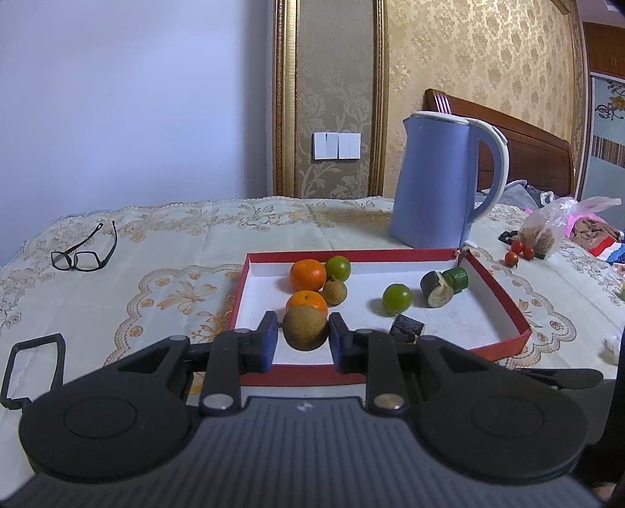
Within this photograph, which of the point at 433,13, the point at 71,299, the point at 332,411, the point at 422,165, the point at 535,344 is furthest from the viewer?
the point at 433,13

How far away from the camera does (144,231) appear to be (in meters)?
0.514

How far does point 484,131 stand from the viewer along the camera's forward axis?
0.369 m

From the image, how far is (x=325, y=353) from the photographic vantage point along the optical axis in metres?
0.268

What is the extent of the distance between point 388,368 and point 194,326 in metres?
0.268

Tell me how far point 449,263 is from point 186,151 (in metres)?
0.830

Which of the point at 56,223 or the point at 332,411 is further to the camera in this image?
the point at 56,223

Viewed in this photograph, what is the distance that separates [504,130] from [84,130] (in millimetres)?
1833

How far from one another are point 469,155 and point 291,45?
63.4cm

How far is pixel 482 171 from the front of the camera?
1.124 m

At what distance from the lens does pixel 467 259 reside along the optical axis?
0.384 meters

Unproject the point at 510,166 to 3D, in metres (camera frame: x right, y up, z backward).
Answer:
(1.088, 0.425, -1.206)

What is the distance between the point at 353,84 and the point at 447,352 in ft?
3.191

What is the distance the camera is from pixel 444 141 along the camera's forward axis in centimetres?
39.6

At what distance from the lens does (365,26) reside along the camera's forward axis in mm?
773

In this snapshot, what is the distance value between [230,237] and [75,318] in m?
0.295

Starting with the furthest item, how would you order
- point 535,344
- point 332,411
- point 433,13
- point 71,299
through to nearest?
point 433,13 > point 71,299 > point 535,344 > point 332,411

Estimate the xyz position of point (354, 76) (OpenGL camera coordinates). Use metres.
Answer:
(0.167, 0.568, -0.844)

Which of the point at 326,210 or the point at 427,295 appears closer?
the point at 427,295

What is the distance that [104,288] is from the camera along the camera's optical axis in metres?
0.344

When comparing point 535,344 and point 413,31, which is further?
point 413,31

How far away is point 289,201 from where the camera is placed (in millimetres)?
684

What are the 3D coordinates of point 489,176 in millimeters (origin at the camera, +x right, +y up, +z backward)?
(881, 334, -1154)
